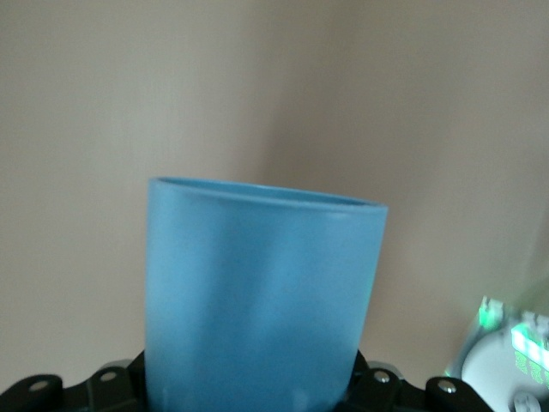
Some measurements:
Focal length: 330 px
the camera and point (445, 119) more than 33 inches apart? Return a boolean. False
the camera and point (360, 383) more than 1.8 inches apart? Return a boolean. True
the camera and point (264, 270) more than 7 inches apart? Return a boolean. False
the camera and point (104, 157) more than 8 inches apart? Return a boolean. True
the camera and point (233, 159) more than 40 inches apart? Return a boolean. False
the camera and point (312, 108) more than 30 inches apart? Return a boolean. False
